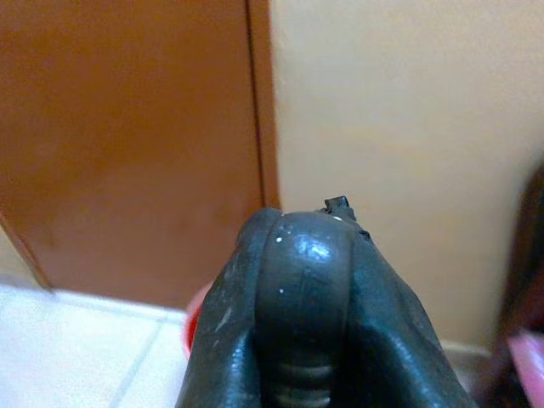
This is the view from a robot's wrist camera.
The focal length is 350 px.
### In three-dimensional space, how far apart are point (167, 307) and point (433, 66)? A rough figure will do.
Around 89 cm.

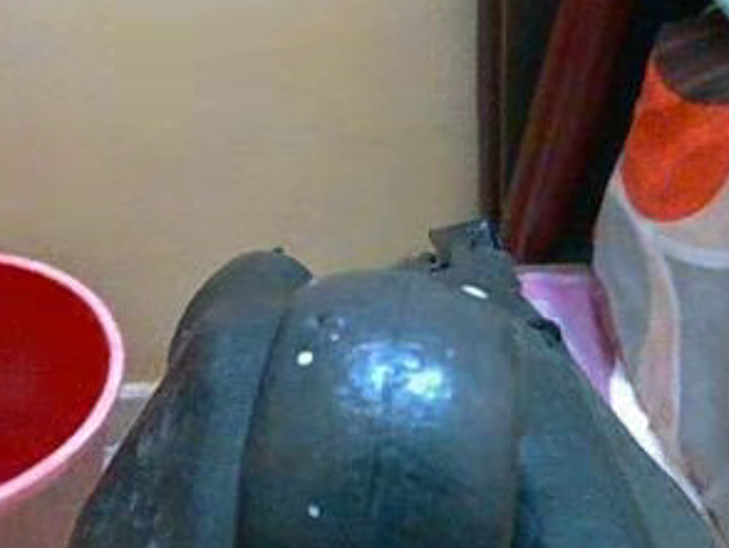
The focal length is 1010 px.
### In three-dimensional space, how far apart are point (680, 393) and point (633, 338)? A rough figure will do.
Around 6 cm.

